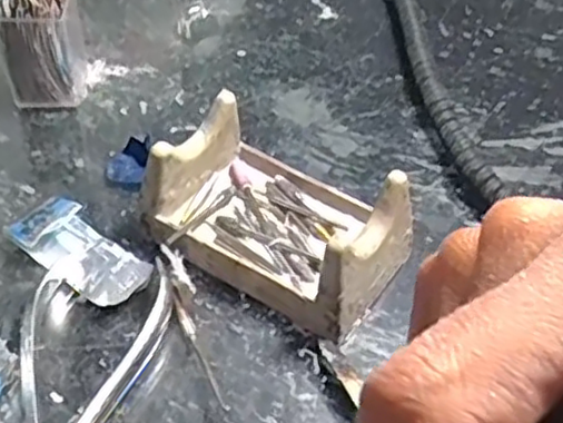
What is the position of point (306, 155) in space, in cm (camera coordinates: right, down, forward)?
(1.2, -2.6, 35.9)

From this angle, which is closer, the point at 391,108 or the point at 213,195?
the point at 213,195

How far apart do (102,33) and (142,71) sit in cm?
4.3

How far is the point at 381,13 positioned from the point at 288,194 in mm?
170

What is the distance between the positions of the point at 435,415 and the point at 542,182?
0.280 metres

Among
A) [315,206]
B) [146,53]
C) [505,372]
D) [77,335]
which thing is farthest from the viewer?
[146,53]

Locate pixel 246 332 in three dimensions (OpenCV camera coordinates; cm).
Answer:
(-1.3, 4.6, 28.9)

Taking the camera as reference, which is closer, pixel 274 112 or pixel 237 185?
pixel 237 185

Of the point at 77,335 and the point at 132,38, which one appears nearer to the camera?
the point at 77,335

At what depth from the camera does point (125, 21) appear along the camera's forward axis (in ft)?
1.413

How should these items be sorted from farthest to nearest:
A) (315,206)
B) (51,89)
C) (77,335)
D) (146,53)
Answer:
(146,53) → (51,89) → (315,206) → (77,335)

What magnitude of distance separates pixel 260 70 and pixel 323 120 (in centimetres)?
5.1

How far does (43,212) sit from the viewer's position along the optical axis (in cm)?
30.9

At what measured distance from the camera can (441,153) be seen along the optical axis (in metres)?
0.358

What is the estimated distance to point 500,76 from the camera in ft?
1.337

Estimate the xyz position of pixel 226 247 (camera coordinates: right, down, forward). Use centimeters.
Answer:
(-2.2, 1.4, 30.4)

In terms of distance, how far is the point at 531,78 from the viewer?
1.342 ft

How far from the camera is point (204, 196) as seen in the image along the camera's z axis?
32.3cm

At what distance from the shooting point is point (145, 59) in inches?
15.91

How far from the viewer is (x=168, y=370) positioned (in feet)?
0.900

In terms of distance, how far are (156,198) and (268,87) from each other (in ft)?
0.384

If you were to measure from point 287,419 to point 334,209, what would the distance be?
0.309 feet

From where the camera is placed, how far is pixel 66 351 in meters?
0.279
